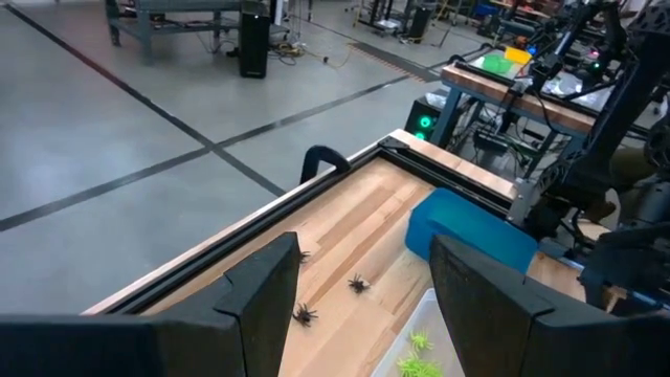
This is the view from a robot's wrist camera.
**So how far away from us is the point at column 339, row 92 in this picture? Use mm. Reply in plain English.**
From the viewpoint of this photo, the point at column 339, row 92 is 3522 millimetres away.

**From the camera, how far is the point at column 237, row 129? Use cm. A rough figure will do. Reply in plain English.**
The point at column 237, row 129 sits 250 centimetres from the camera.

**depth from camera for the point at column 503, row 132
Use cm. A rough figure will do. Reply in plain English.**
The camera is separated from the point at column 503, row 132 by 273 centimetres.

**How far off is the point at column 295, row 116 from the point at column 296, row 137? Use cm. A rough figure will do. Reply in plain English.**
As the crow flies, the point at column 296, row 137 to the point at column 295, row 116 is 37 centimetres.

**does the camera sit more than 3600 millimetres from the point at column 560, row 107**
No.

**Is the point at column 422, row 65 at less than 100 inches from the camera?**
No.

